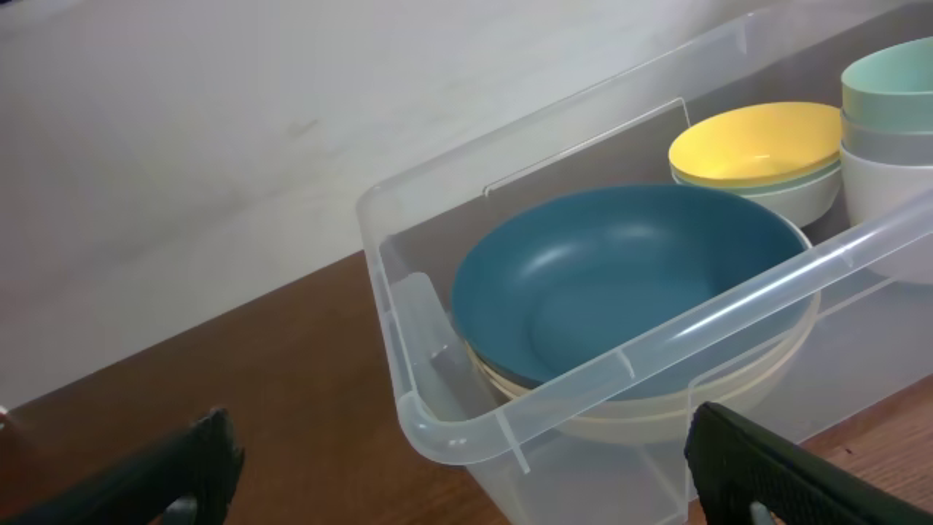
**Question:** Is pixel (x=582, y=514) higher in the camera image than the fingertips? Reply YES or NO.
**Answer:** NO.

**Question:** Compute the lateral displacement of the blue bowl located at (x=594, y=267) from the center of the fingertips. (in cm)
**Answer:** From here, 9.6 cm right.

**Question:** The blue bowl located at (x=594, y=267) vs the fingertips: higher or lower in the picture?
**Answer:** The blue bowl located at (x=594, y=267) is higher in the picture.

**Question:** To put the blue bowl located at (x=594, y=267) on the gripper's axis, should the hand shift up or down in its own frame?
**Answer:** Go down.

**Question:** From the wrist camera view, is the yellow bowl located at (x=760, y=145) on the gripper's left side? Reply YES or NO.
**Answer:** NO

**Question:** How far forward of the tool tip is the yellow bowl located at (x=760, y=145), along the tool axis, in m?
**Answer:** Around 0.334 m to go.

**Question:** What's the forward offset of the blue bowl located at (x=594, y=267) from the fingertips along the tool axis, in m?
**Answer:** 0.253 m from the fingertips.

